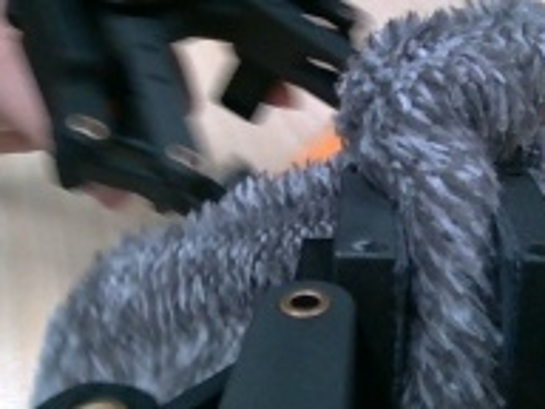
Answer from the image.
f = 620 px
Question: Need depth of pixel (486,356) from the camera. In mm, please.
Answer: 76 millimetres

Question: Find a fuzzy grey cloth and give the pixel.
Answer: (449,103)

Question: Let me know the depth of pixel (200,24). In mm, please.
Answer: 198 millimetres

